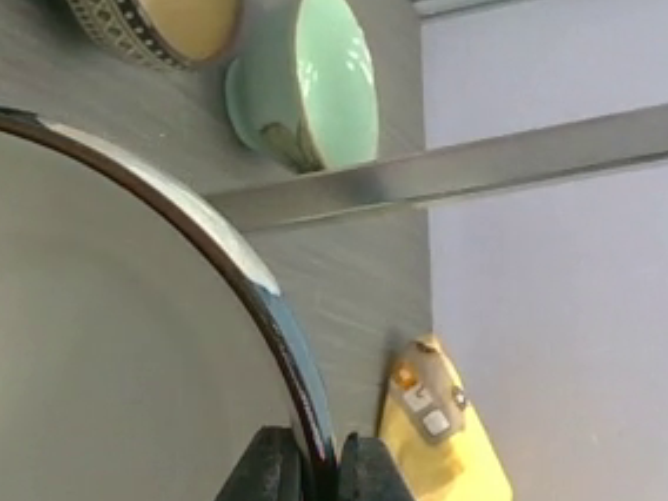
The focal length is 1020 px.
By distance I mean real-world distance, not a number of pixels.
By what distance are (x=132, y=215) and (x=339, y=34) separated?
474 millimetres

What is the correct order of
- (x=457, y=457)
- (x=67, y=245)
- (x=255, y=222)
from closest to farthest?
(x=67, y=245), (x=255, y=222), (x=457, y=457)

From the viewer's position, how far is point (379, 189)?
0.210 meters

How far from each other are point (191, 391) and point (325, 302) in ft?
1.718

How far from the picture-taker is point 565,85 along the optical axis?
0.924m

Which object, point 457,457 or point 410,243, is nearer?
point 457,457

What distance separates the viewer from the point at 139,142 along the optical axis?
1.648 feet

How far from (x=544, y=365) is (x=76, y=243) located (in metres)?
0.754

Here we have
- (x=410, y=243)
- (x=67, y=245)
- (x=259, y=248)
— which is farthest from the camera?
(x=410, y=243)

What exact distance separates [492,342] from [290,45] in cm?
43.6

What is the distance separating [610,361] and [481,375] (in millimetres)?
112

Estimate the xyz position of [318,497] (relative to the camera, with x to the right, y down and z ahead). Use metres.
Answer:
(-0.002, 0.027, 0.111)

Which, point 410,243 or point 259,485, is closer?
point 259,485

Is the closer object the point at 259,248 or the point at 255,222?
the point at 255,222

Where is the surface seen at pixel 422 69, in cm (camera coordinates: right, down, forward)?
(8.1, -16.4, 95.0)

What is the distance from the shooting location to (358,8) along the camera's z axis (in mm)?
812

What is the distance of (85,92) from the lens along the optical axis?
467 millimetres

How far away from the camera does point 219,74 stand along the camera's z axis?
1.924 feet

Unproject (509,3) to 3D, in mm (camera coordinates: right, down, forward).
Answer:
(163, -227, 963)

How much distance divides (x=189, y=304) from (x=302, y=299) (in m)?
0.491

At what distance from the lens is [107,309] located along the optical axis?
16.5 centimetres

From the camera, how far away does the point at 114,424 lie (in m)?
0.167

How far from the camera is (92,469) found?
169mm
